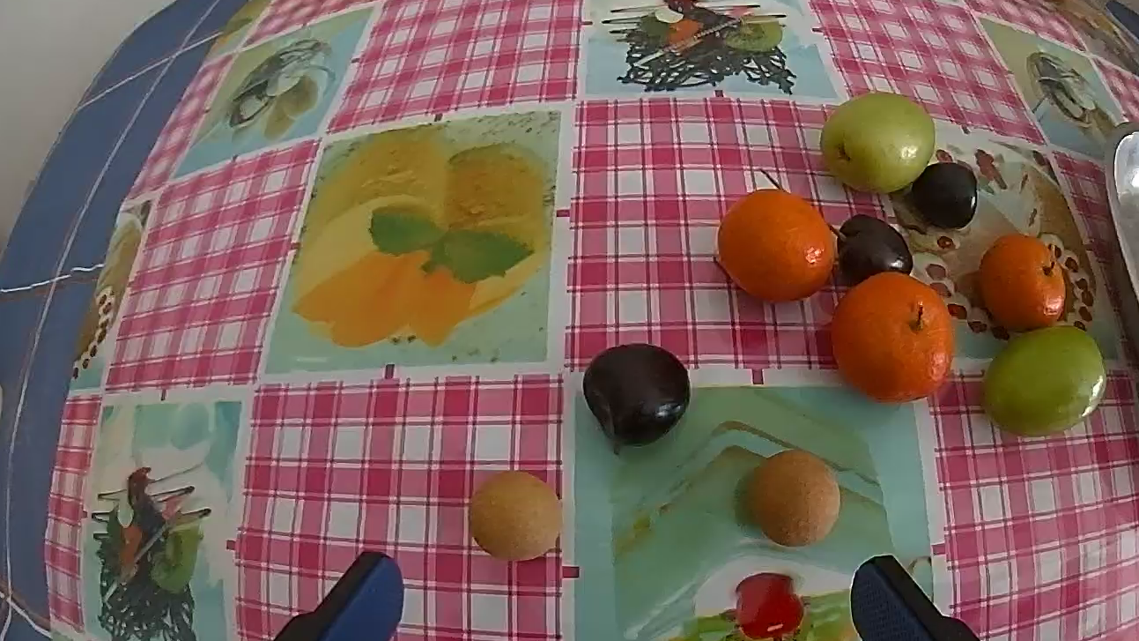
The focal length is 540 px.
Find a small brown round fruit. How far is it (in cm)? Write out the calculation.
Location: (791, 498)
Opposite edges: (754, 519), (834, 479)
Apparent size = √((834 − 754)² + (519 − 479)²) = 89 px
True size ≈ 2.5 cm
Depth = focal length × true size ÷ apparent size = 540 × 2.5 ÷ 89 = 15.2 cm
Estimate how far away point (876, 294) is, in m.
0.147
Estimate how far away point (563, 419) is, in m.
0.170
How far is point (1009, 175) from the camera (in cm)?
19.6
